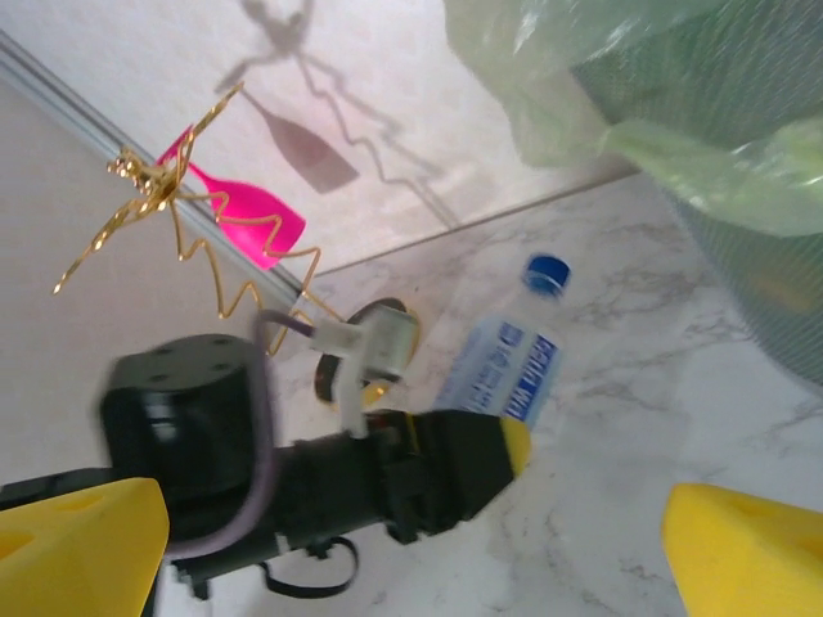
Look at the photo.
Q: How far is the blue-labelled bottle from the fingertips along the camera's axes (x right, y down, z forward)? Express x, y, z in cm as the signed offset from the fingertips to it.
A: 5.6, 0.0, 21.4
